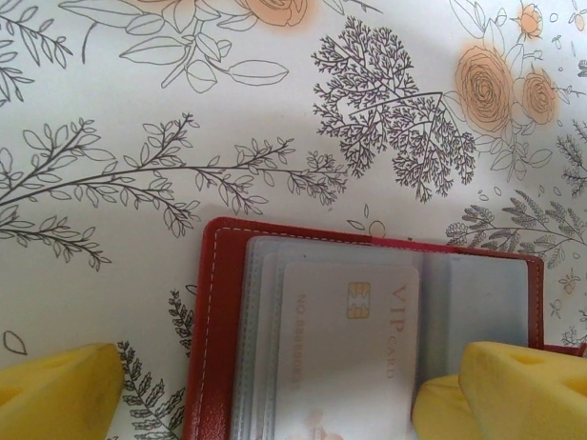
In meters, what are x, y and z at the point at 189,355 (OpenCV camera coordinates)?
(-0.030, 0.038, 0.105)

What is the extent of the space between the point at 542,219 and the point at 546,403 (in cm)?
14.1

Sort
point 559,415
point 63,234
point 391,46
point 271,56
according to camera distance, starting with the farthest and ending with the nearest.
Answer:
point 391,46 → point 271,56 → point 63,234 → point 559,415

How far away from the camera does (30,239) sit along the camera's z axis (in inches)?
3.54

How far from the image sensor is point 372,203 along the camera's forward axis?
0.445ft

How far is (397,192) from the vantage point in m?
0.142

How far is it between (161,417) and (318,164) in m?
0.089

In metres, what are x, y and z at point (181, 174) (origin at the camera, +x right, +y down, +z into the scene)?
(-0.032, -0.013, 0.106)

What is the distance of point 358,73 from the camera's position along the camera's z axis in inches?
5.36

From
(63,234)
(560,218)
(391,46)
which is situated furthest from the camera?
(560,218)

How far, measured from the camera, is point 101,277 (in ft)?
0.316

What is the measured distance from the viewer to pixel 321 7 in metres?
0.130

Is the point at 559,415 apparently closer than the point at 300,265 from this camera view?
Yes

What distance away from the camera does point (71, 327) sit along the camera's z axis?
0.093m

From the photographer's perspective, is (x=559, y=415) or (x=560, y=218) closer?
(x=559, y=415)

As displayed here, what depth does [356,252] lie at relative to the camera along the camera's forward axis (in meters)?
0.123

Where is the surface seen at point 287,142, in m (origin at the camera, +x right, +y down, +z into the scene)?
(-0.002, -0.025, 0.122)

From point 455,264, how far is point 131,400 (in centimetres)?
12.1

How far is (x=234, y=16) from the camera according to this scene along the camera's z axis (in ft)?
0.381

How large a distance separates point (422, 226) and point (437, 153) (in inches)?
1.24

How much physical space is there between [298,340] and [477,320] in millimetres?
83

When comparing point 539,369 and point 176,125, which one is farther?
point 176,125

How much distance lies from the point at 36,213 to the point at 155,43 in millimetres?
56
